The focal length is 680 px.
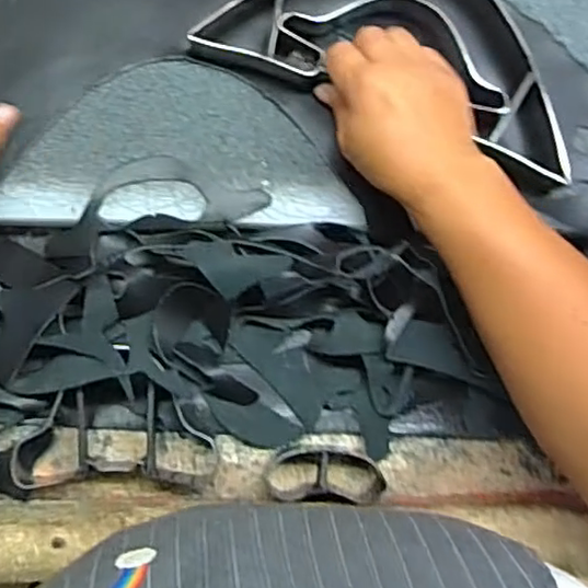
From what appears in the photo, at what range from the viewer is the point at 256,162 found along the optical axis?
1.583 feet

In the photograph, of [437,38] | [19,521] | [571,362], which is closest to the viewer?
[571,362]

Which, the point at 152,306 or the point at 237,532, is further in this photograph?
the point at 152,306

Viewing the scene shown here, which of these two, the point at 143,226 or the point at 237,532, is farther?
the point at 143,226

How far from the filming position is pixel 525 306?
0.398 meters

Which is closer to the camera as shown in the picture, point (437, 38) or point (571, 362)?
point (571, 362)

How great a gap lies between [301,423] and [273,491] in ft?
0.161

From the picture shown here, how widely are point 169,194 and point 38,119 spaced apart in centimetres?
10.9

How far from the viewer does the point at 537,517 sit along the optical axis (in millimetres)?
473

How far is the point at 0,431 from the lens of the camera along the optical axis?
0.467 m

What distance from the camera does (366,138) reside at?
0.422 meters

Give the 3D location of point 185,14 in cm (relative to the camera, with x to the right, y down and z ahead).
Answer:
(-8.0, -20.7, 48.3)

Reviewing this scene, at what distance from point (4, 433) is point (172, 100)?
0.853ft

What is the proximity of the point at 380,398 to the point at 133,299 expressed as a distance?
0.608ft

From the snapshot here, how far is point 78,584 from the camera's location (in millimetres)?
285

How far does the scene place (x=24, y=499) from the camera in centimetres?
46.6

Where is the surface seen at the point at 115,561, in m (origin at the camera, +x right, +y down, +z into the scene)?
(-0.075, 0.109, 0.292)

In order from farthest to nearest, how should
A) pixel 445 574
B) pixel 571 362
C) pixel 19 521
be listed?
1. pixel 19 521
2. pixel 571 362
3. pixel 445 574

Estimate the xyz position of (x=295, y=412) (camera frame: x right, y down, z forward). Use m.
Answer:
(0.000, 0.081, 0.494)

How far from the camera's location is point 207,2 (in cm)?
48.5

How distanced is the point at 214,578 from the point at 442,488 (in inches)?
10.29

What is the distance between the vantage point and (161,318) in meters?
0.479

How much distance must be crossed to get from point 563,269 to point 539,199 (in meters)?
0.111
